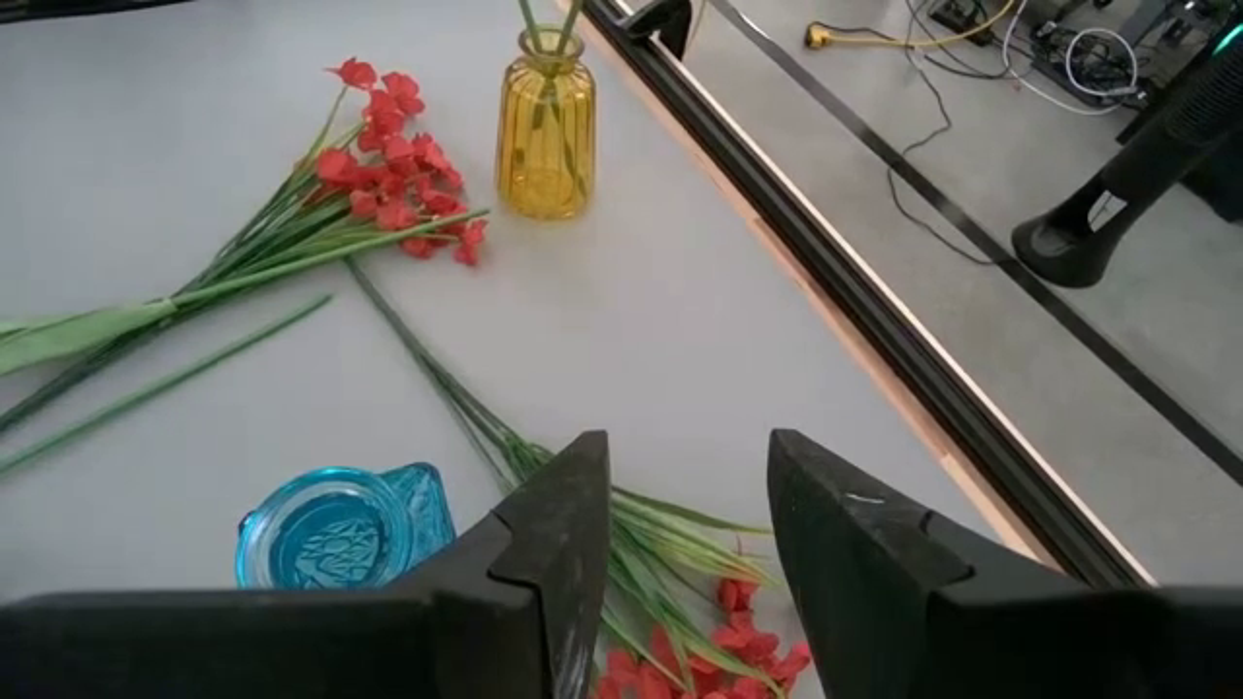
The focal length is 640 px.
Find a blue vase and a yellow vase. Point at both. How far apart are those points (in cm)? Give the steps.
Blue vase: at (346, 525), depth ≈ 18.3 cm
Yellow vase: at (546, 129), depth ≈ 37.9 cm
Gap across the image ≈ 18.7 cm
Depth gap = 37.9 - 18.3 = 19.6 cm
Straight-line distance = √(gap across the image² + depth gap²) = √(18.7² + 19.6²) = 27.1 cm
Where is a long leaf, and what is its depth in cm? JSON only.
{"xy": [59, 336], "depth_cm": 31.6}
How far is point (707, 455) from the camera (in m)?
0.351
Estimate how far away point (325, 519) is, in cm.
18.2
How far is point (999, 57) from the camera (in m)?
2.683
